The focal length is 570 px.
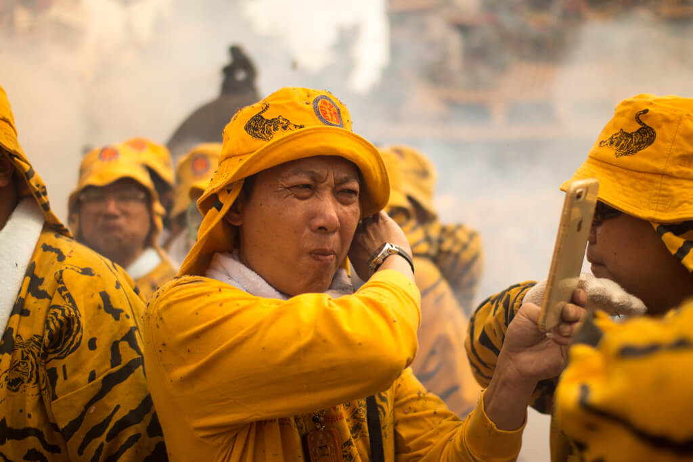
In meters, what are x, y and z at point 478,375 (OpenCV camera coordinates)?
(0.50, 0.54, 2.14)

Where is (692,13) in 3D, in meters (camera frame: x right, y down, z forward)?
(3.69, -2.33, 6.06)

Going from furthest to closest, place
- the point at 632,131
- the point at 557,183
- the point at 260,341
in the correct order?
1. the point at 557,183
2. the point at 632,131
3. the point at 260,341

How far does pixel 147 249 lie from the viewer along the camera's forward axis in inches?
168

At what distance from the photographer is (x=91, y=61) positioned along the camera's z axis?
6.43 m

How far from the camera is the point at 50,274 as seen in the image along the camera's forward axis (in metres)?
1.85

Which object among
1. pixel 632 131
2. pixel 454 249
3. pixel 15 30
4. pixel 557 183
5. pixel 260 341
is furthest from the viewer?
pixel 557 183

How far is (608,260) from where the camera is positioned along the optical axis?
171cm

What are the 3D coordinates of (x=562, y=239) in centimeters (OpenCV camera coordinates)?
(48, 2, 126)

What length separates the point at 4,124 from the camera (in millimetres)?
1898

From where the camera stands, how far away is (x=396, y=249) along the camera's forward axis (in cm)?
173

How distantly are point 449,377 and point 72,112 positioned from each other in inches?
193

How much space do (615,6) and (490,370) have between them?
235 inches

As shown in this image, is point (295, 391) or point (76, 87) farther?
point (76, 87)

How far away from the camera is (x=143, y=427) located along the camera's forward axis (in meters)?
1.82

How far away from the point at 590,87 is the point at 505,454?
20.6ft

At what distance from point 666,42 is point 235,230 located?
6.21 m

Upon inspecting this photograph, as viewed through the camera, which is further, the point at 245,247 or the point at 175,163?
the point at 175,163

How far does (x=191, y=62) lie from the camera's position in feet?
23.6

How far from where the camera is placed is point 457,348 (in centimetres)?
414

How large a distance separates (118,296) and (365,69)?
20.4ft

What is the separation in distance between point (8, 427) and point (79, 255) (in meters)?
0.57

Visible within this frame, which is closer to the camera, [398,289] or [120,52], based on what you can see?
[398,289]
